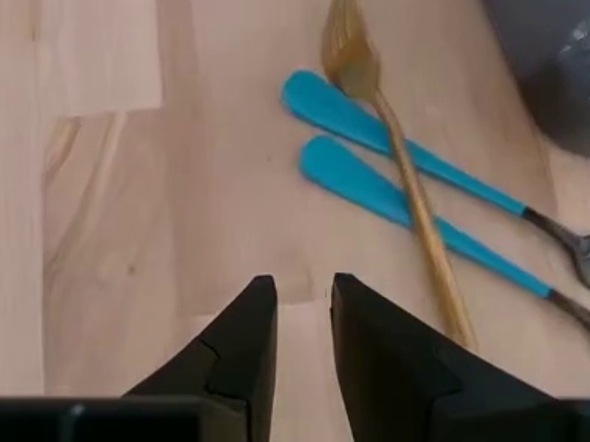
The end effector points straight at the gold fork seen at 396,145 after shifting 38 mm to the right and 12 mm up.
